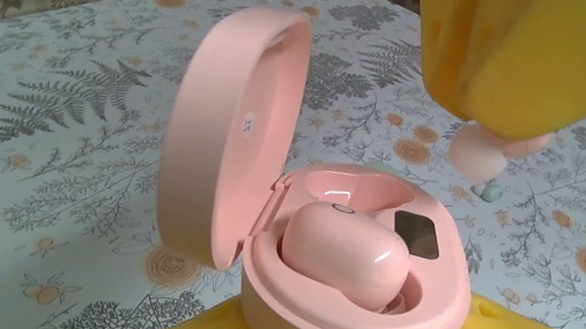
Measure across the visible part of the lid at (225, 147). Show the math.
Real size ≈ 3.9 cm
Opposite edges: (194, 258), (266, 7)
Size in the image = √((266 − 194)² + (258 − 7)²) = 261 px
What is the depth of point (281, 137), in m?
0.100
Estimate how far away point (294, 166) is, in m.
0.421
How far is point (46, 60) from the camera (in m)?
0.465
